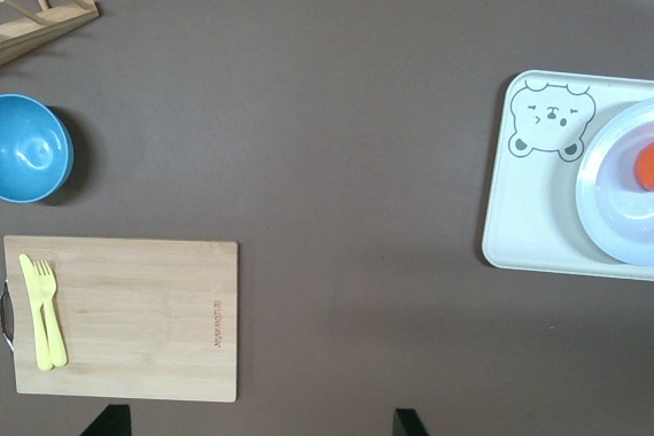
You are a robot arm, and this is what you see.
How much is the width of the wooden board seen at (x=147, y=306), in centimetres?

32.4 centimeters

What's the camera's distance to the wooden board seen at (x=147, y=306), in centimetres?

63.5 centimeters

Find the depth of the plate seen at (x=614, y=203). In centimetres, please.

61.6 centimeters

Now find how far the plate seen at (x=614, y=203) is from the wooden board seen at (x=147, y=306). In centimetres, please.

67.4 centimeters

